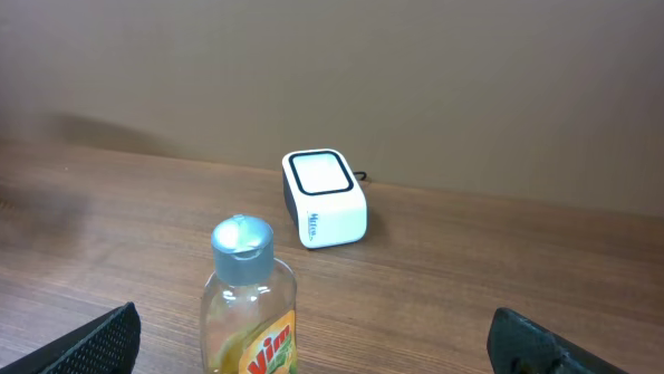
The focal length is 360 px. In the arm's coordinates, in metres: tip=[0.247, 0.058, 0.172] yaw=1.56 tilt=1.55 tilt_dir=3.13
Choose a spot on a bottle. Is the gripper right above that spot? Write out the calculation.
Bottle: pixel (247, 322)
Going straight down, the gripper lands: below the picture
Error right in the picture ~ -0.035 m
Error up in the picture ~ 0.068 m
Picture right, in the arm's axes = (cos(yaw), sin(yaw)) = (cos(1.56), sin(1.56)) = (0.011, 1.000)
Picture up, in the arm's axes = (-sin(yaw), cos(yaw)) = (-1.000, 0.011)
Move = error right * picture right + error up * picture up = -0.035 * (0.011, 1.000) + 0.068 * (-1.000, 0.011) = (-0.068, -0.034) m
New position = tip + move = (0.247, 0.058) + (-0.068, -0.034) = (0.179, 0.024) m
Length of the move = sqrt((-0.068)**2 + (-0.034)**2) = 0.076 m
Lined up (within 0.02 m)? 0.076 >= 0.02, so no
